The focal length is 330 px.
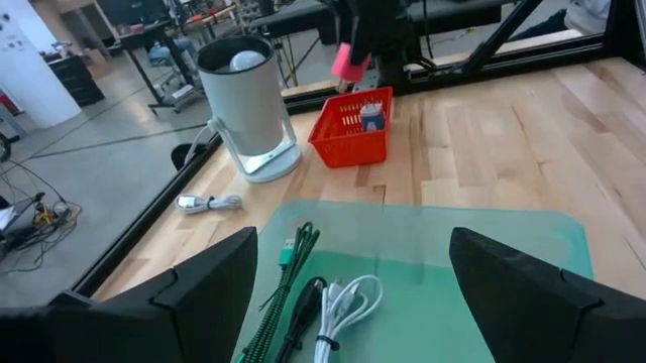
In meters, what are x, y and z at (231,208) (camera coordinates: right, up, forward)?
(-0.139, -0.035, 0.481)

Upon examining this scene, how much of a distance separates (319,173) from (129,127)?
4.240 m

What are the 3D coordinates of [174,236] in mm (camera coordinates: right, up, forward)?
(-216, -74, 464)

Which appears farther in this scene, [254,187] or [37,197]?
[37,197]

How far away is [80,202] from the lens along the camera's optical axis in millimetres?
2694

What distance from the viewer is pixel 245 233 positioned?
0.100 m

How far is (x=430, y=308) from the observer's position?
27.4 centimetres

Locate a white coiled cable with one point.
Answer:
(343, 307)

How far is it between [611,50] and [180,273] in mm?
705

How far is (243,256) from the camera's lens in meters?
0.090

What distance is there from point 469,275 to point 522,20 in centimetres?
59.2

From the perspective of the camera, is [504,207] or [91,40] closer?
[504,207]

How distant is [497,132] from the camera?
1.472 feet

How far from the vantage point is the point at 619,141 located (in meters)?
0.370

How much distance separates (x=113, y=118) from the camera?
437.0cm

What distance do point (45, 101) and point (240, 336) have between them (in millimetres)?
5545

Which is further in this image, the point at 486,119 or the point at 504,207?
the point at 486,119

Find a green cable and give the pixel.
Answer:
(294, 261)

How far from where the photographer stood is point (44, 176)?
3.380m
